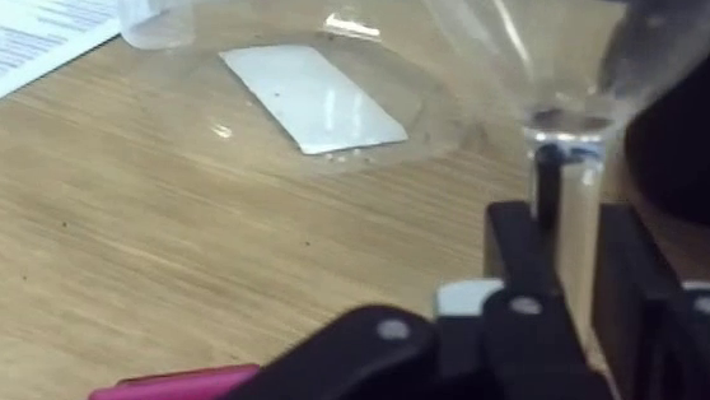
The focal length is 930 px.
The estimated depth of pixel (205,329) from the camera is 11.0 inches.
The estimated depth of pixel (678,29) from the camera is 5.1 inches.
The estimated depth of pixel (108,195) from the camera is 13.1 inches.
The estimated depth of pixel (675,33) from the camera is 5.1 inches.
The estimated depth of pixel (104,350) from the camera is 10.5 inches.
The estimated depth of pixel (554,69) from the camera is 5.2 inches.
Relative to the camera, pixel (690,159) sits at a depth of 13.1 inches.
